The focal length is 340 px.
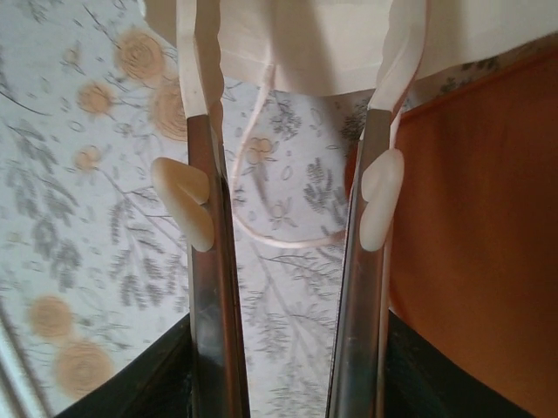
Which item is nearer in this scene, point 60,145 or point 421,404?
point 421,404

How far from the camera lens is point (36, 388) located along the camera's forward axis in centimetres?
22.0

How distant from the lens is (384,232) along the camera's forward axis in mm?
76

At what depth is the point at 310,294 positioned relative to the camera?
213mm

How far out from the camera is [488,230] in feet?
0.671

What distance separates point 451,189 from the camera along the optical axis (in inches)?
8.00

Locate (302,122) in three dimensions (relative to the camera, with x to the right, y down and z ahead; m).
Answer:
(0.013, -0.054, 0.205)

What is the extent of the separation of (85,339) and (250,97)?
0.612 feet

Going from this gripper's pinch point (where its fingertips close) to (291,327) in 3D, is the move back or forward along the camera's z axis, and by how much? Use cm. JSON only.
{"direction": "forward", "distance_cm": 11.9}

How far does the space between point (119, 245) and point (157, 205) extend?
3.5cm

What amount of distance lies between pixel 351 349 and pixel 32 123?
0.764ft

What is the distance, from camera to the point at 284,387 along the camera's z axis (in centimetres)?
21.8

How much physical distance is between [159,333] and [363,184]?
0.187m

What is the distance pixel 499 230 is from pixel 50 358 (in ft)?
0.971

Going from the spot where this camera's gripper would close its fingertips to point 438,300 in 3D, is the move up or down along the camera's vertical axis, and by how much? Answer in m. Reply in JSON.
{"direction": "down", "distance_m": 0.023}

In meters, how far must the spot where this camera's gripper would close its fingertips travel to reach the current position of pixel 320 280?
0.119

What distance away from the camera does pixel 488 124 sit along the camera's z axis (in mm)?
200

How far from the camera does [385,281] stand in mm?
76

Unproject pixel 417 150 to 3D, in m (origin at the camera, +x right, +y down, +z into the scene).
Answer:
(0.082, -0.037, 0.202)

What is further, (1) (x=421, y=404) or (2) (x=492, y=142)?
(2) (x=492, y=142)

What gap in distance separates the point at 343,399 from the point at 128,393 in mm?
42

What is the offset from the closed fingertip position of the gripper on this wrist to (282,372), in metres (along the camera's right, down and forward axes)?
(0.000, 0.071, 0.121)

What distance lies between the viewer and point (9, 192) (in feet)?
0.695

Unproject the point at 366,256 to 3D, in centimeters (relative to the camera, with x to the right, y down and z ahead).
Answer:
(1.9, 1.0, 7.6)
